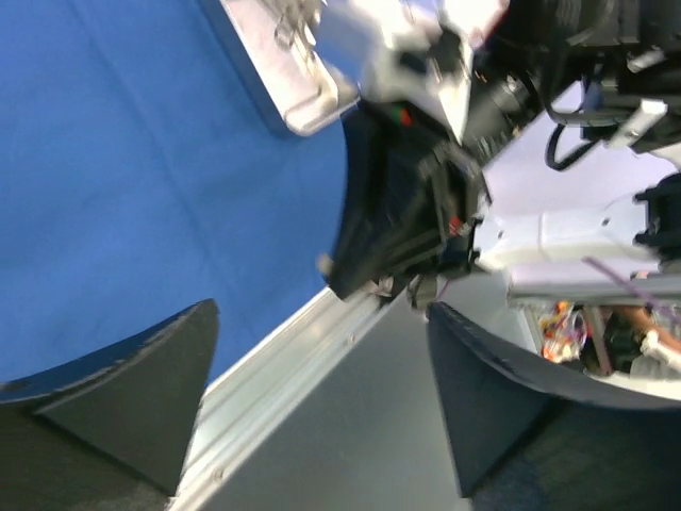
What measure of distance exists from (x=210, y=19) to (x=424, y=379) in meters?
0.601

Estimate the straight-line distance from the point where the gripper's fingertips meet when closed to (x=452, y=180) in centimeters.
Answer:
11.4

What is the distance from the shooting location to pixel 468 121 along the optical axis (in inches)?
8.72

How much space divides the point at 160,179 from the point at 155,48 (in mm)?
139

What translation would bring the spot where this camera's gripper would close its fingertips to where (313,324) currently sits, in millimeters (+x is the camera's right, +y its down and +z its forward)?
(-28, 67, 405)

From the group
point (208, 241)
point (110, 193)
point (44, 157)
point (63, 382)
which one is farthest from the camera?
point (208, 241)

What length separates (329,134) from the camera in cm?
59.2

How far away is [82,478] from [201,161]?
0.431m

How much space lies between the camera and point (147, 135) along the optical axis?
42.4cm

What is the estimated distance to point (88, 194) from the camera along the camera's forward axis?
38.5cm

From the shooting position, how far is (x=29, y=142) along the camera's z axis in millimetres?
357

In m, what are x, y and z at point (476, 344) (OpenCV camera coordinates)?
(0.033, 0.020, 0.101)

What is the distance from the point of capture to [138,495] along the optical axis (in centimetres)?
9.0

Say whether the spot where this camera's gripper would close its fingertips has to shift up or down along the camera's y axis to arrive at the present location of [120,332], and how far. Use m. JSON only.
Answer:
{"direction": "down", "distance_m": 0.052}

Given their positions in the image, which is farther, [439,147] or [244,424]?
[244,424]

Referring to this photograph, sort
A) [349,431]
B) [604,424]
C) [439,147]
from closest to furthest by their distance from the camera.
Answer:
[604,424] → [439,147] → [349,431]

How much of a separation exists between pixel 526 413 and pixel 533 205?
85.6cm

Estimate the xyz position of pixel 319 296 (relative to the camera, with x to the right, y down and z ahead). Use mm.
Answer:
(-25, 49, 565)

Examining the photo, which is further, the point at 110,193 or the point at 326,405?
the point at 326,405

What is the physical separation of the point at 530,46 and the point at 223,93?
371 mm

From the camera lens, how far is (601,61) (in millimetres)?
221

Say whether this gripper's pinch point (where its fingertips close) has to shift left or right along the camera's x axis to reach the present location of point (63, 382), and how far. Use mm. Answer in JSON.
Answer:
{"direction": "left", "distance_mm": 45}

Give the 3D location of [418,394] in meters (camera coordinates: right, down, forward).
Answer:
(0.133, 0.221, 0.689)

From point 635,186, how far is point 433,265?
39.3 cm

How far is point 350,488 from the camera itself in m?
0.576

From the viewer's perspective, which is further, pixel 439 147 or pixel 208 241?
pixel 208 241

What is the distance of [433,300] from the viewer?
0.725 m
